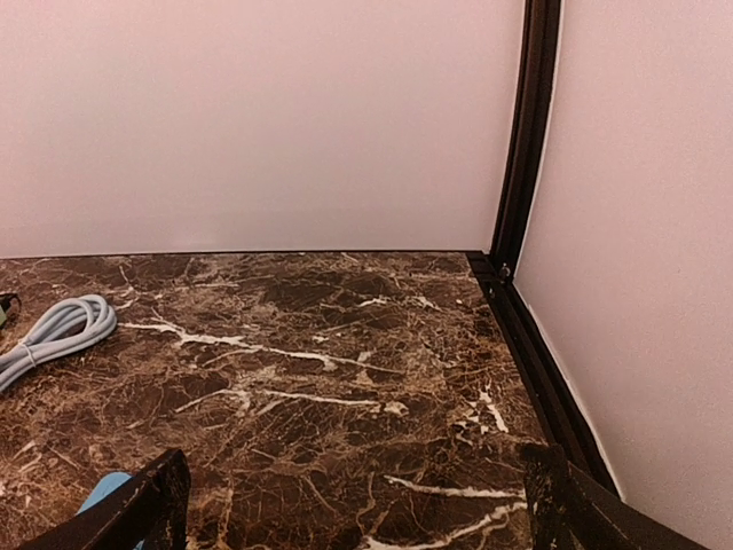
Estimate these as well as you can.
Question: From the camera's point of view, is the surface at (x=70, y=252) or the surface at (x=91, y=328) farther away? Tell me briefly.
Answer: The surface at (x=70, y=252).

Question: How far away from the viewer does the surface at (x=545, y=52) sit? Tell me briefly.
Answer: Looks like 13.1 inches.

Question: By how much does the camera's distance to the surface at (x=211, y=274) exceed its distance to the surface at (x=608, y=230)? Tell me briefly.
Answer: It's 4.6 inches farther away.

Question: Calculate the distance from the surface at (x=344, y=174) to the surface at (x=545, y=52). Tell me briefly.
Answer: My estimate is 10.4 inches.

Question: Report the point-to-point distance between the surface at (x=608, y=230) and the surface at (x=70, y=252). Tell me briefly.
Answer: Roughly 25.7 inches.

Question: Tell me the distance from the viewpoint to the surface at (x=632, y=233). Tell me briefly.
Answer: Its depth is about 10.0 inches.

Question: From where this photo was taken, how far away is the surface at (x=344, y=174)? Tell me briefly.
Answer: That's 17.0 inches.

